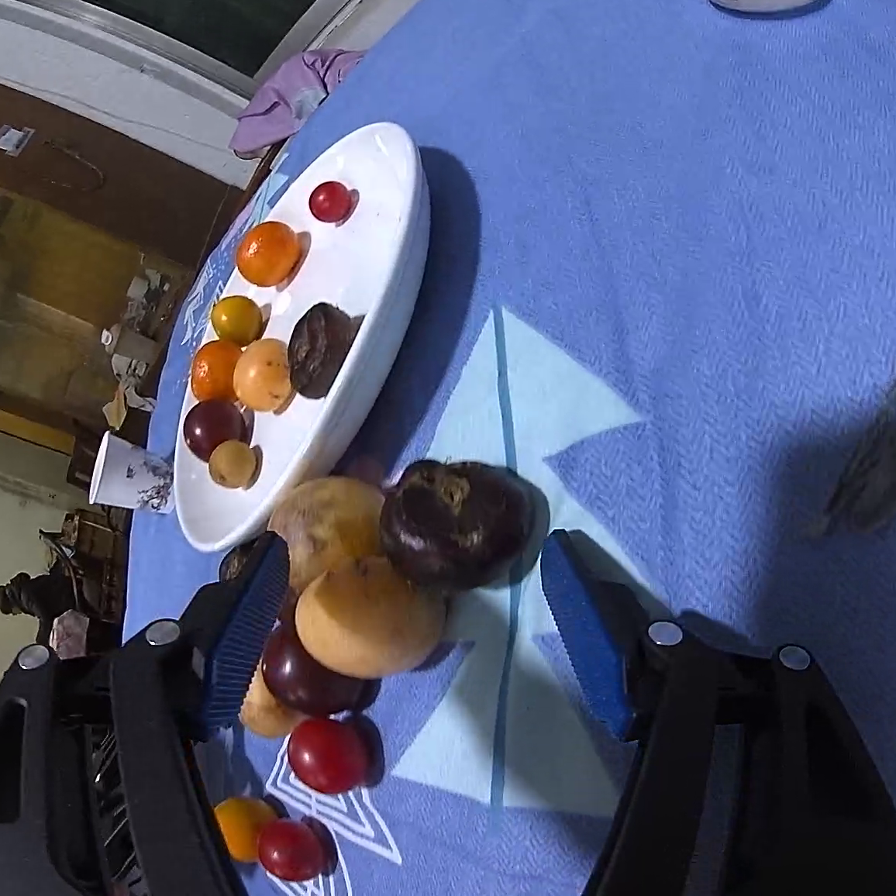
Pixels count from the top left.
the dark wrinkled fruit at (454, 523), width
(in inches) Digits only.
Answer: 1.6
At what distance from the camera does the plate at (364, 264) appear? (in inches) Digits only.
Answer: 9.4
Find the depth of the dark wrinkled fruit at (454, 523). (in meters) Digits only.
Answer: 0.117
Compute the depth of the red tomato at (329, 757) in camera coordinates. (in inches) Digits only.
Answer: 5.1
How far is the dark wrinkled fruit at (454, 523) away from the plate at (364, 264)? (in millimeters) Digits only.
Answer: 166
